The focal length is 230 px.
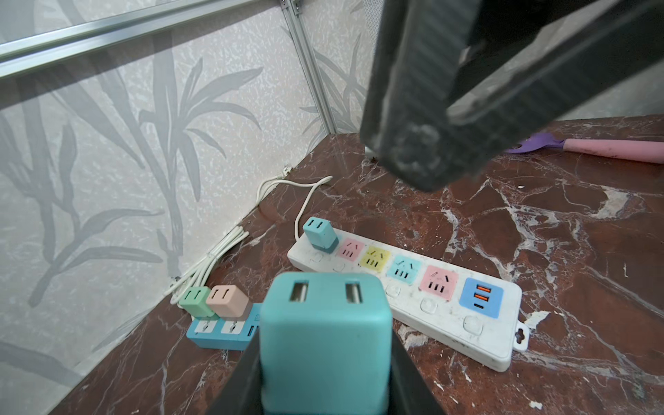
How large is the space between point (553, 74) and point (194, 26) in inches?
25.41

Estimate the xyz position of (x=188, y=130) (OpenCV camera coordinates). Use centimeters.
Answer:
(-30.7, -15.4, 50.4)

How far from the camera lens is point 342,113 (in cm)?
77.6

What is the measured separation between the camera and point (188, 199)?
518mm

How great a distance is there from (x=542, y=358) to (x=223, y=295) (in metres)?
0.349

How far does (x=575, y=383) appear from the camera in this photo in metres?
0.198

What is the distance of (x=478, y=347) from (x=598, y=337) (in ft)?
0.361

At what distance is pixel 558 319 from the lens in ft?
0.761

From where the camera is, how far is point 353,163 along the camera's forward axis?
59.3 cm

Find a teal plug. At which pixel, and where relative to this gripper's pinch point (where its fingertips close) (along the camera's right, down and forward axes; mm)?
(325,341), offset (-1, -14, -27)

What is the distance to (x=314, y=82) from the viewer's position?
736 millimetres

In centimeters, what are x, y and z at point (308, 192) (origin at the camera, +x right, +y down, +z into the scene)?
(-5.4, -3.1, 56.3)

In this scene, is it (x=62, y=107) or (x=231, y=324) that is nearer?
(x=231, y=324)

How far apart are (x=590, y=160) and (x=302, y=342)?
1.653 ft

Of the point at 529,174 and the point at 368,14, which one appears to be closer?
the point at 529,174

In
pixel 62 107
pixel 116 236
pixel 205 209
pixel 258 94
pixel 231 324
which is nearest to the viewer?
pixel 231 324

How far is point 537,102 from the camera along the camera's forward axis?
0.043 m

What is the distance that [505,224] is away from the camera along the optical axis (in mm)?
327
